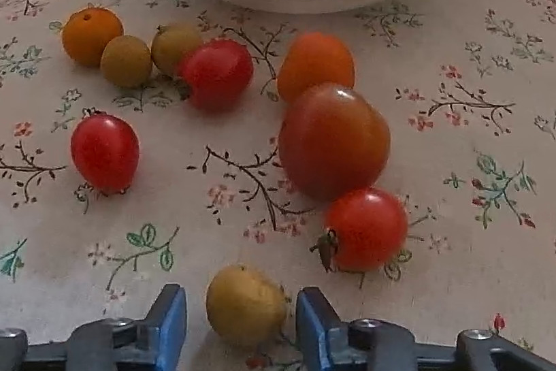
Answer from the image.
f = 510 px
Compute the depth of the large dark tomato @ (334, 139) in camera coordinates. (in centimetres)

17.4 cm

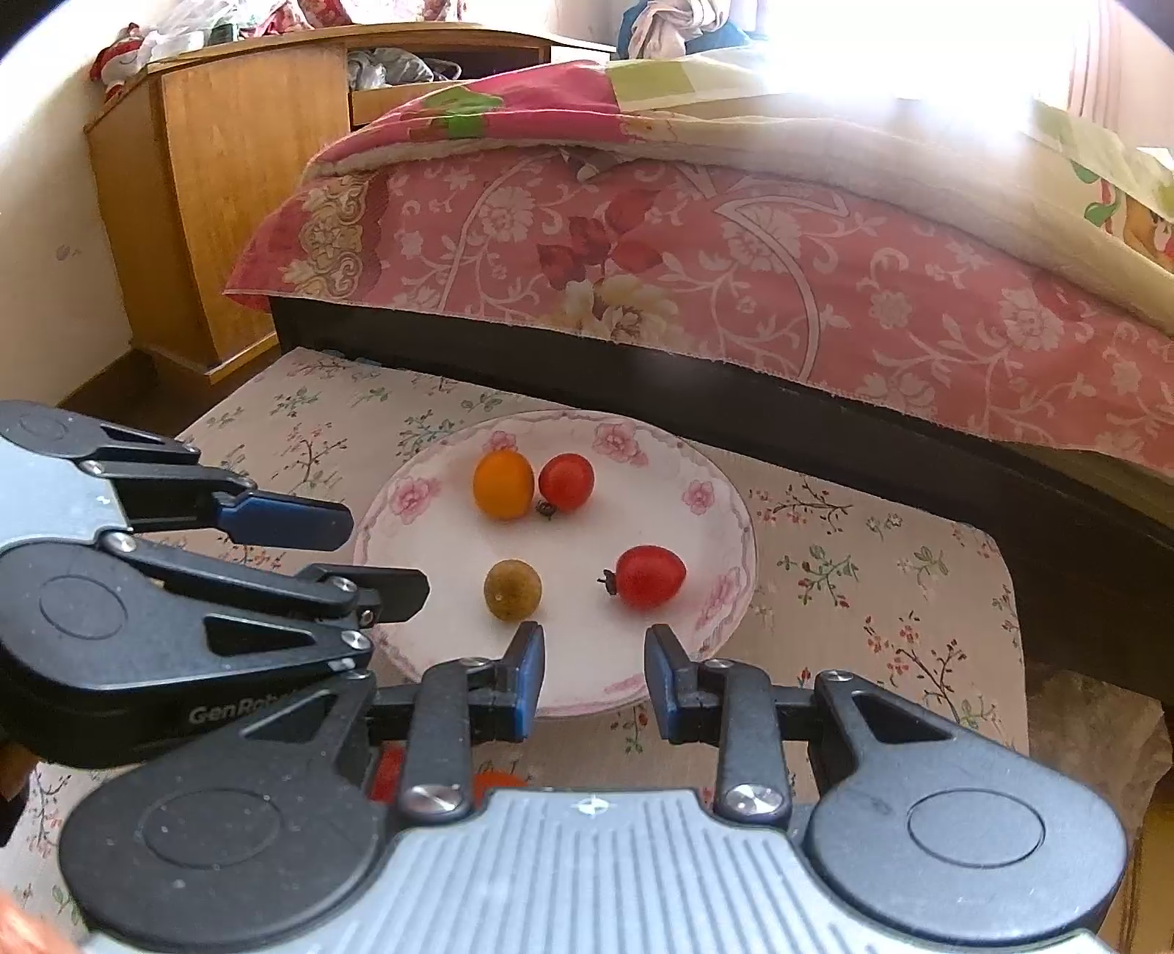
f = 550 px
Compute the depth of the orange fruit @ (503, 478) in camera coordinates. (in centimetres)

26.9 cm

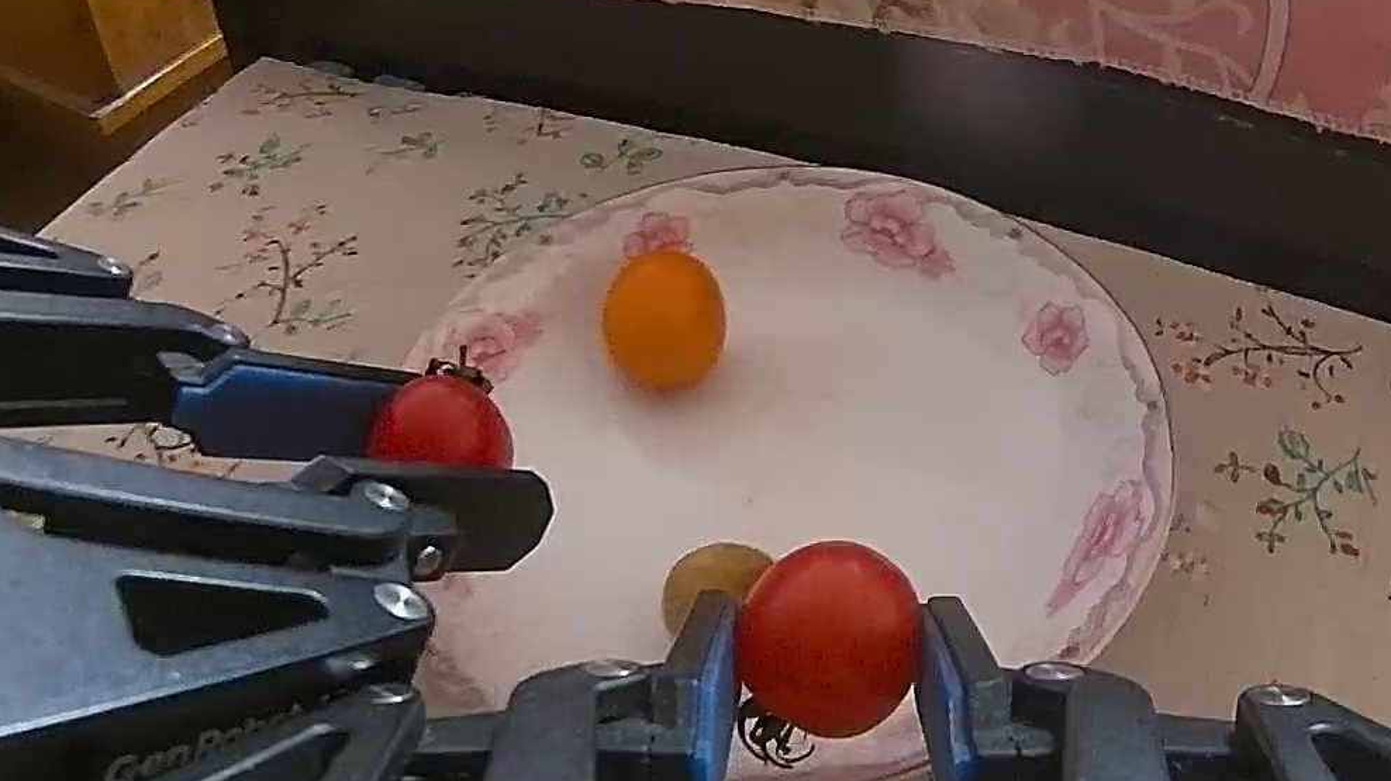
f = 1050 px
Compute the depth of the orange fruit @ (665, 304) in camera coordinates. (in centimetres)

25.8 cm

